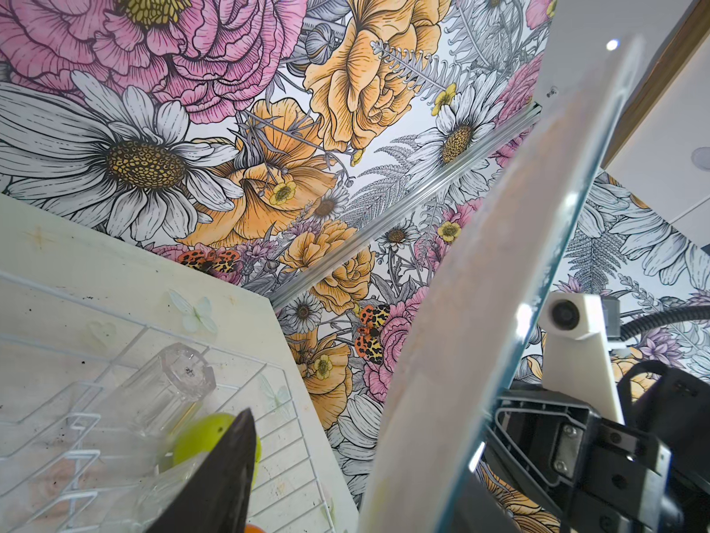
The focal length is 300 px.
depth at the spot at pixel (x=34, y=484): 236 millimeters
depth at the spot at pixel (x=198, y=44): 354 millimeters
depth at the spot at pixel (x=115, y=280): 420 millimeters
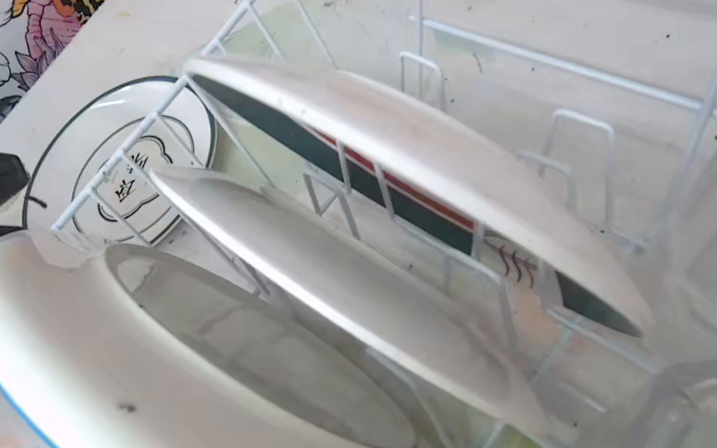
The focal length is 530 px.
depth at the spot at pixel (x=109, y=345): 120 millimeters
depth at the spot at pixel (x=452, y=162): 138 millimeters
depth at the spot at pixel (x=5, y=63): 552 millimeters
